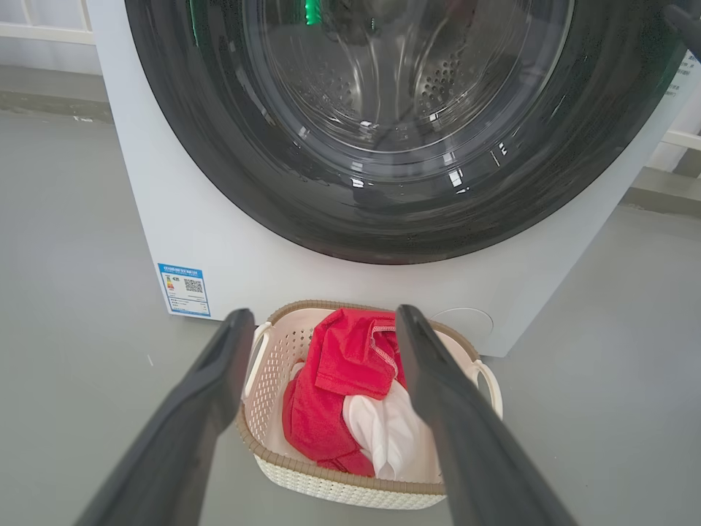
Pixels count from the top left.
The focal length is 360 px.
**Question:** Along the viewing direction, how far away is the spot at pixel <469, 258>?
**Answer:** 49.2 centimeters.

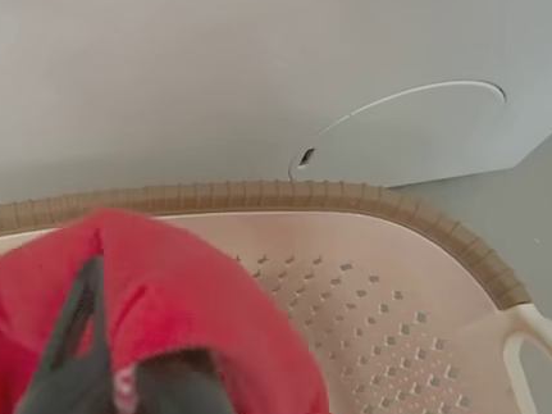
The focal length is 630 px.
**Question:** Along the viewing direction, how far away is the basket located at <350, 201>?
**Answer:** 27.9 centimeters.

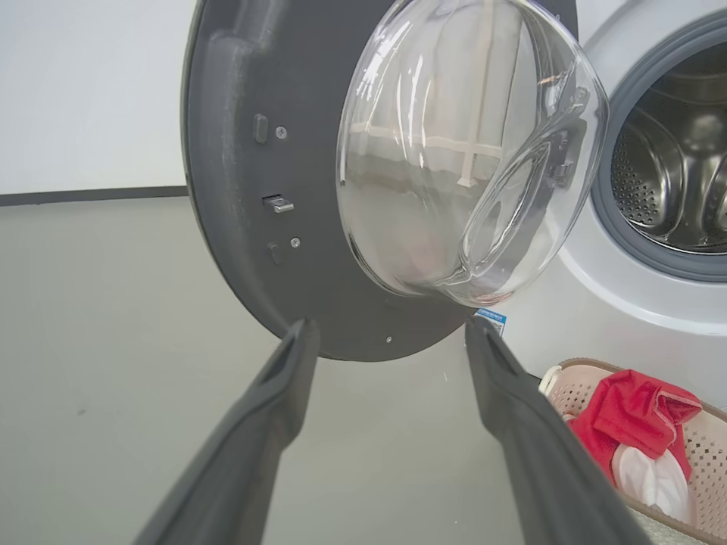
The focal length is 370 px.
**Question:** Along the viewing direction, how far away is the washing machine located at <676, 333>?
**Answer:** 52.8 centimeters.

